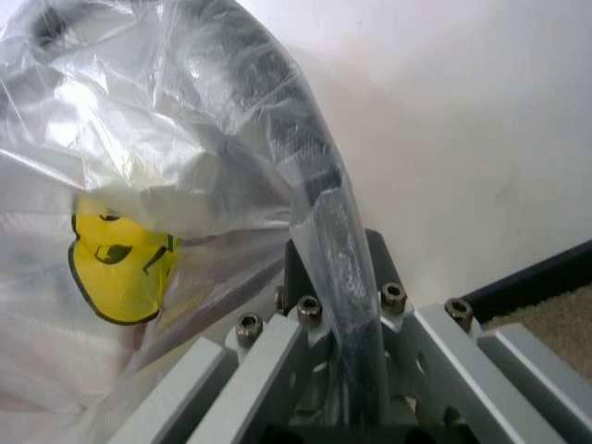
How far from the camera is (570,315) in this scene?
403 millimetres

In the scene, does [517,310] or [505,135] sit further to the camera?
[517,310]

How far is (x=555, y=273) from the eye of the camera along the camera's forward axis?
41.2 centimetres

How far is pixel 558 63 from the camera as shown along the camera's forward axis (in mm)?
319

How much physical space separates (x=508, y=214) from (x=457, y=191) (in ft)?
0.238

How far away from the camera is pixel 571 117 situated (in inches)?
13.31

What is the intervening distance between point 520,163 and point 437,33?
16.1 cm

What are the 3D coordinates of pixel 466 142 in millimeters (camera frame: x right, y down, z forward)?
(213, -75, 365)

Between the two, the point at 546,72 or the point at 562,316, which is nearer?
the point at 546,72

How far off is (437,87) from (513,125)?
0.098 meters

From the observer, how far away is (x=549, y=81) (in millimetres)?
327

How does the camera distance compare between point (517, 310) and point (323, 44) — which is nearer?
point (323, 44)

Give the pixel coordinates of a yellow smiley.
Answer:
(121, 260)

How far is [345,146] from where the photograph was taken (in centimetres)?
38.9

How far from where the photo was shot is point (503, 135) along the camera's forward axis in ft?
1.167

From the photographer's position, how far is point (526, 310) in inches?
17.17

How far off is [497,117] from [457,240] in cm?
13.0

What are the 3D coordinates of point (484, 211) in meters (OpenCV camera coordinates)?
(0.254, -0.013, 0.396)
